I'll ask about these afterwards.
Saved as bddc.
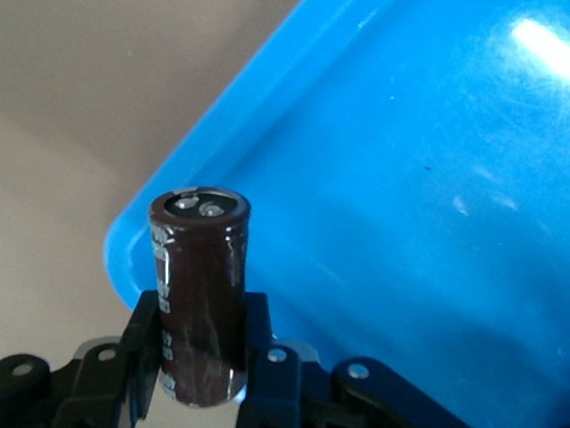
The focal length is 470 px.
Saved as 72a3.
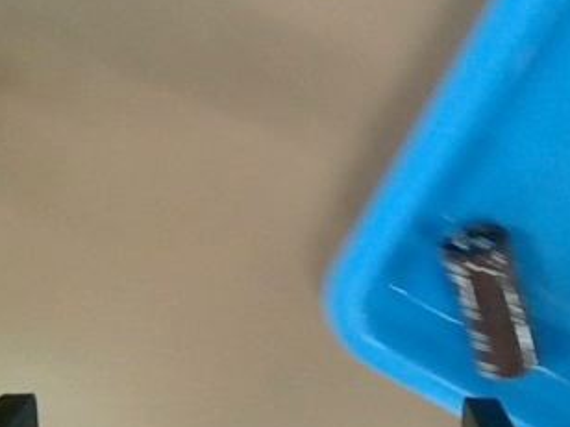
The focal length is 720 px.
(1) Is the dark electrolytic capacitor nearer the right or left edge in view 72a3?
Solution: right
